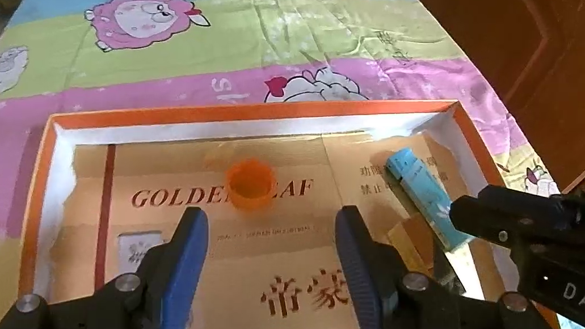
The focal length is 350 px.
**What's the spatial distance between the orange-rimmed box at [112, 175] and the round orange plastic cap at [251, 178]? A rough figure will do.**
9 cm.

**Does a 6.3 cm opening suffice to grasp the round orange plastic cap at [251, 178] across its width?**
Yes.

**Estimate how far from the lens the orange-rimmed box at [112, 175] is. A rough figure will do.**
21 cm.

